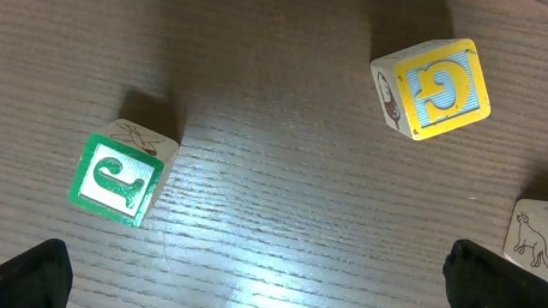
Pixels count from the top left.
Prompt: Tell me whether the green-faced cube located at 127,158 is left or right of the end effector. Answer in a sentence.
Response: For the green-faced cube located at 127,158, it's left.

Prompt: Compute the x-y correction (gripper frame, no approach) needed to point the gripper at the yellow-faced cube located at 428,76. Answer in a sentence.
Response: Jog 6.3 cm right and 2.7 cm up.

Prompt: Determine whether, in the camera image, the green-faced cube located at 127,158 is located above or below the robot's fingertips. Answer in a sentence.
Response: The green-faced cube located at 127,158 appears above the robot's fingertips in the camera image.

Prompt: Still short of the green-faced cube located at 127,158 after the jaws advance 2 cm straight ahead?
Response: yes

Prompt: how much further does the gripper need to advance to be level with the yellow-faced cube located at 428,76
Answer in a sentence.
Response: I'd say 6.1 cm.

